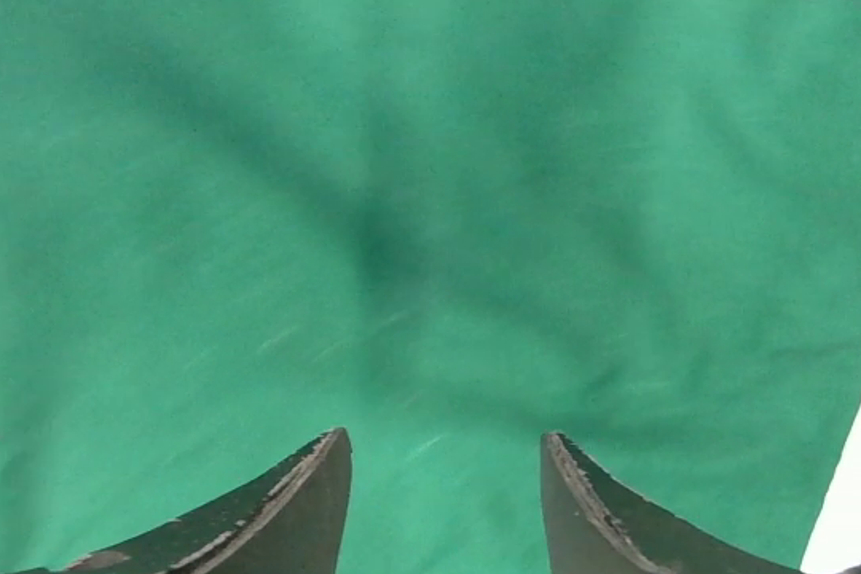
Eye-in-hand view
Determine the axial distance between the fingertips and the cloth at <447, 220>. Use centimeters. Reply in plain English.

The remaining forward travel before the fingers are even with the cloth at <447, 220> is 12.5 cm.

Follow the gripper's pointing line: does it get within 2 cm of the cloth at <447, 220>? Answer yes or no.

no

